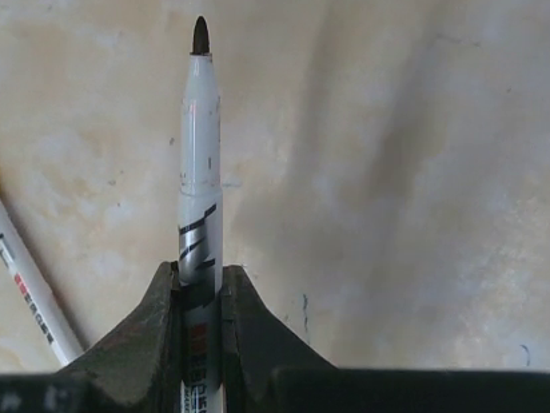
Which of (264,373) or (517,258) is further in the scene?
(517,258)

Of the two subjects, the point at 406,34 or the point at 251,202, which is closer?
the point at 406,34

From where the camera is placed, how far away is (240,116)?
6.73 inches

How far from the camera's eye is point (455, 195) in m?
0.16

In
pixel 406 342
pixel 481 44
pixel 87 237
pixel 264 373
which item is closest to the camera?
pixel 264 373

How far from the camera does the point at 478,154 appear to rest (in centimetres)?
15.7

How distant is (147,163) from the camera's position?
18.2 centimetres

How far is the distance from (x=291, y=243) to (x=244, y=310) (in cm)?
7.2

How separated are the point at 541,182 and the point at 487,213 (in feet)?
0.05

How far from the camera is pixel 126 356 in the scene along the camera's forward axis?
0.266 feet

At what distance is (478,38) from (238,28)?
0.07 m

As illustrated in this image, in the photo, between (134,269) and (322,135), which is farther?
(134,269)

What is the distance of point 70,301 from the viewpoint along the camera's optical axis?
0.663 ft

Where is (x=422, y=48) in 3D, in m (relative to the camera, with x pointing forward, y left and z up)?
(0.154, -0.042, 0.045)

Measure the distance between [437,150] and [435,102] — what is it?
14 mm

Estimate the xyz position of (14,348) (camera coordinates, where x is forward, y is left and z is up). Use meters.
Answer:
(0.214, 0.112, -0.061)

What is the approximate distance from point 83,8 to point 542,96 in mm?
148

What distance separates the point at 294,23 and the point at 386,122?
41mm

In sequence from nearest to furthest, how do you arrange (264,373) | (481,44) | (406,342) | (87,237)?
(264,373), (481,44), (406,342), (87,237)

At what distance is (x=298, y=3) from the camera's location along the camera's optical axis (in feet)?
0.52

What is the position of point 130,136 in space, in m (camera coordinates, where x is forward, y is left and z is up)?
(0.182, 0.052, 0.025)

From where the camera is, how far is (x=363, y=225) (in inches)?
6.63

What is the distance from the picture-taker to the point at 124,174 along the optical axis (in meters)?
0.18
